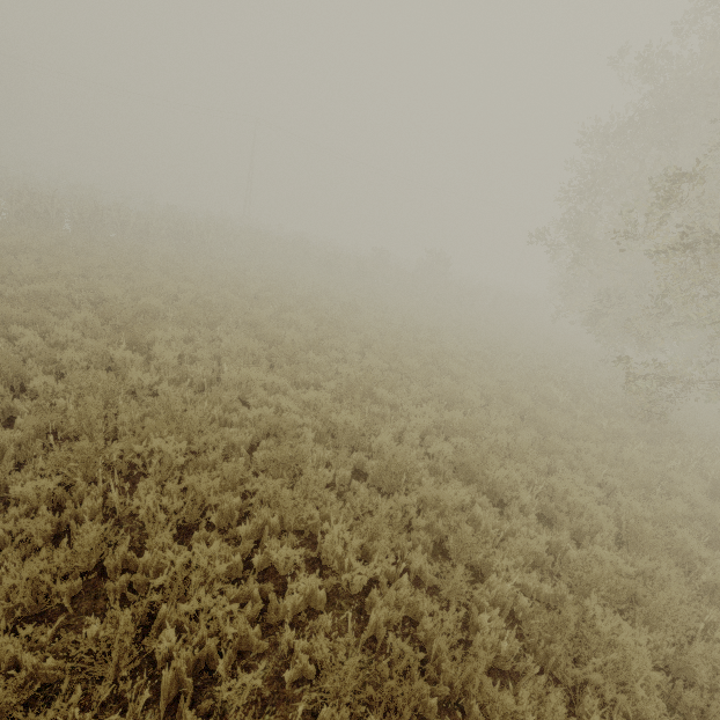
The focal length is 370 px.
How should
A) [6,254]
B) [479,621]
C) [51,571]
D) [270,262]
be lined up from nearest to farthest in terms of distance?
[51,571] < [479,621] < [6,254] < [270,262]

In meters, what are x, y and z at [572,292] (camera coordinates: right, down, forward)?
(12.30, -3.93, 21.40)

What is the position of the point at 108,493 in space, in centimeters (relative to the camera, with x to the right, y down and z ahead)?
(-311, 165, 460)

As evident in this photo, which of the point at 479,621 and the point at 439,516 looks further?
the point at 439,516

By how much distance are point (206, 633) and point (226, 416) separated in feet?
12.5

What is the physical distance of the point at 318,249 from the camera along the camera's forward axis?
29839 millimetres

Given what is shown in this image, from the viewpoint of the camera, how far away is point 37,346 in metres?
7.38

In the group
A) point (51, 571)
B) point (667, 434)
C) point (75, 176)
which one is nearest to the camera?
point (51, 571)

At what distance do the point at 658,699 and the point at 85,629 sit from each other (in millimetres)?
5631

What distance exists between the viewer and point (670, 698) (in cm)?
397

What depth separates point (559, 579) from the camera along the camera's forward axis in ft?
17.3

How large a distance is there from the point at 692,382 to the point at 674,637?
9.16m

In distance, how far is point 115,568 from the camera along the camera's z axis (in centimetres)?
374

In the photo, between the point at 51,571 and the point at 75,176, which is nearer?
the point at 51,571

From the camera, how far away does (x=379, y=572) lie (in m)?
4.17

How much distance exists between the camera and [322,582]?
161 inches

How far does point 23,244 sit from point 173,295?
5.18m

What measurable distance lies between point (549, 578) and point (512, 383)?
26.0ft

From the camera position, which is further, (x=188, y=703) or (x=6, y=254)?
(x=6, y=254)

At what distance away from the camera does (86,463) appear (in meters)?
4.63

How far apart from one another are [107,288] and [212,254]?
39.1 ft

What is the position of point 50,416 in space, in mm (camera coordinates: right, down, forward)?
(-4389, 794, 5266)
